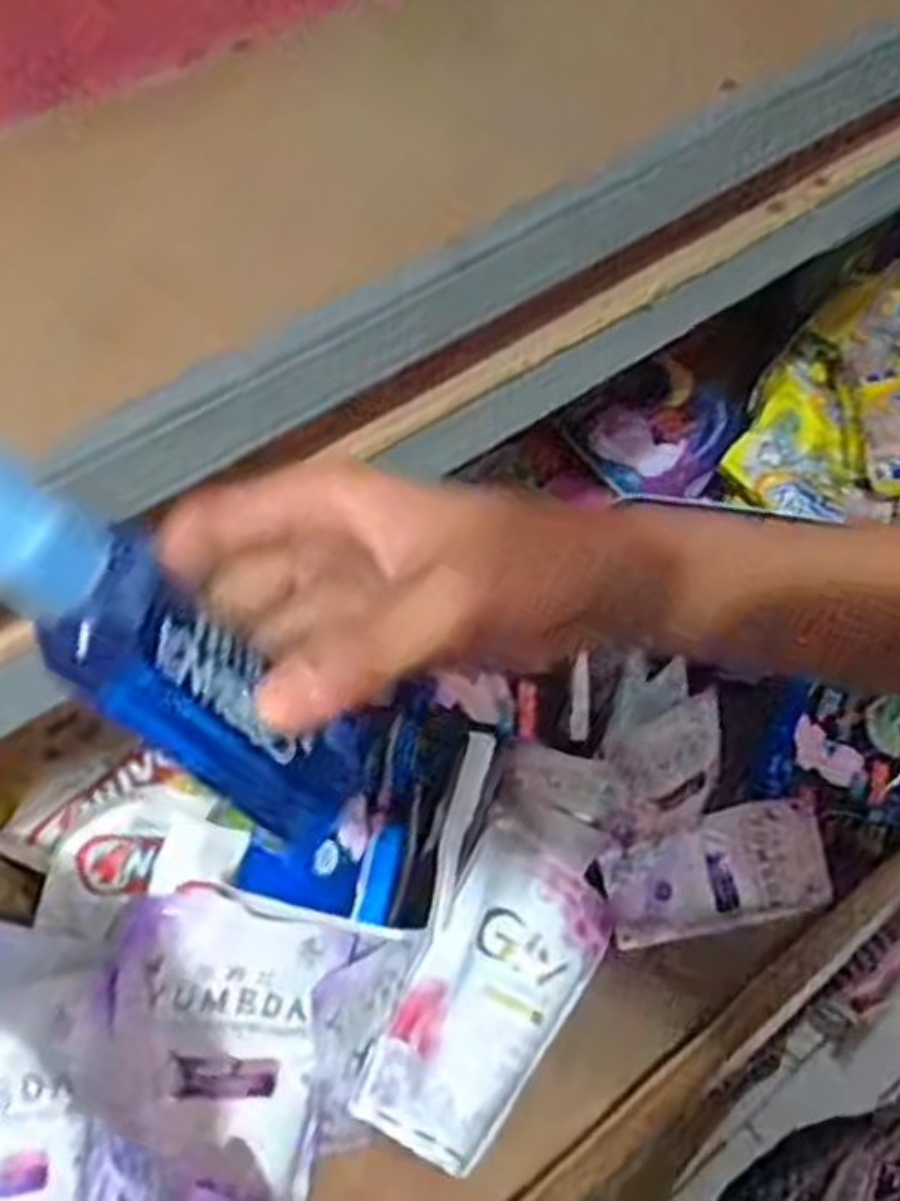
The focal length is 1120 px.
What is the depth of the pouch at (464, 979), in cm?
69.3
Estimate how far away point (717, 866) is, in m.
0.763
